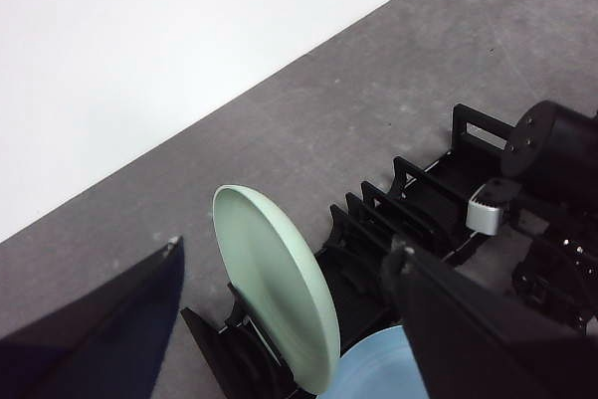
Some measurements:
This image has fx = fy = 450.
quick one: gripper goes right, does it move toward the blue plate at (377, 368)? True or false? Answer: True.
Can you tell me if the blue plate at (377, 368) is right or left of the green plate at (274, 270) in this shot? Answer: Right.
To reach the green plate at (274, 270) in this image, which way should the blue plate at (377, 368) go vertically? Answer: Up.
